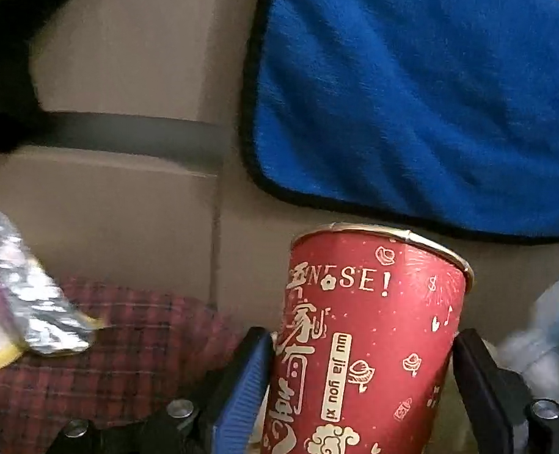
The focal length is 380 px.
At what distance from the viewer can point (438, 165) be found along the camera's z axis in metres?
0.20

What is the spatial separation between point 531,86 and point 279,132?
0.15 meters

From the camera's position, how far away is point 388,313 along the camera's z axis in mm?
93

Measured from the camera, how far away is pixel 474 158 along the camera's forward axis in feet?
0.65

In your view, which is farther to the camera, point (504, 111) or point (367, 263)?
point (504, 111)

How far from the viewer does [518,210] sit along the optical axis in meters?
0.22

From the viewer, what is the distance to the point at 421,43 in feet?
0.55

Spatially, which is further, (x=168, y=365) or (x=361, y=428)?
(x=168, y=365)

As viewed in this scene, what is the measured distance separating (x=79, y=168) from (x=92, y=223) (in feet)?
0.13

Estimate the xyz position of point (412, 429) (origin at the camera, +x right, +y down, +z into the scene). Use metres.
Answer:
(0.035, 0.057, 0.089)

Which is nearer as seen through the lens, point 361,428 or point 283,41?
point 361,428

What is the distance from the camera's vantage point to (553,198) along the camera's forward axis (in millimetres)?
215

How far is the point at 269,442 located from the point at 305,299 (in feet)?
0.15

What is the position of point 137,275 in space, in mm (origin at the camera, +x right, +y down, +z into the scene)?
(-102, 33, 253)

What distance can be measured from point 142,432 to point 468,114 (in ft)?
0.69

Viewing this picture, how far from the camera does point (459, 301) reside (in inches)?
4.12

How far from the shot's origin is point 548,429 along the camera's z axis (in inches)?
2.22
